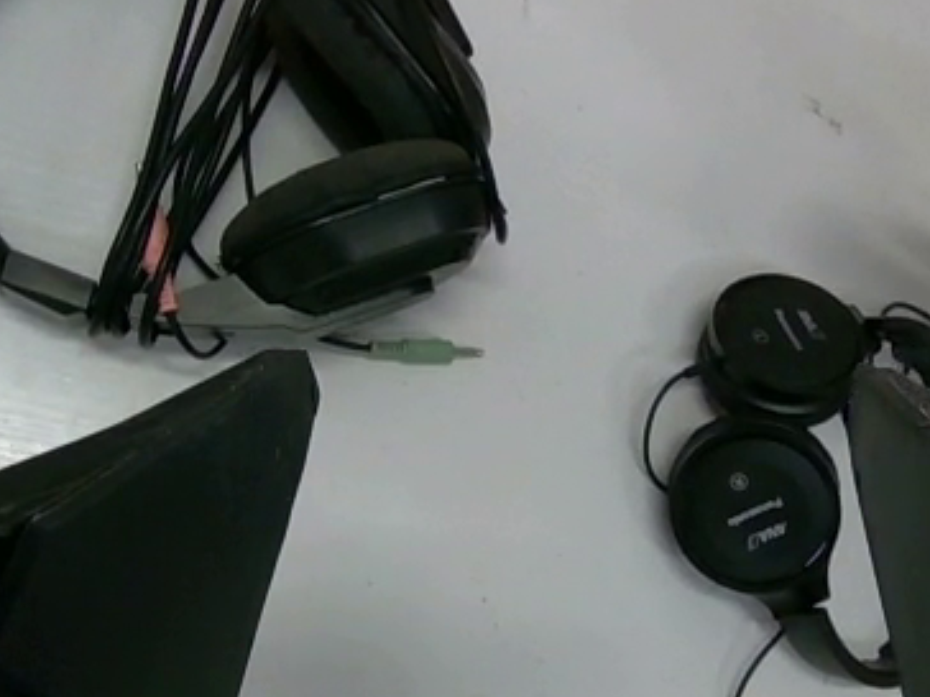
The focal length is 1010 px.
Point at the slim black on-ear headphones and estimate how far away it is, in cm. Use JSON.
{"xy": [752, 488], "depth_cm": 39.0}
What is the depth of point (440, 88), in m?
0.33
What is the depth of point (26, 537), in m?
0.08
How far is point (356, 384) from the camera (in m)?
0.36
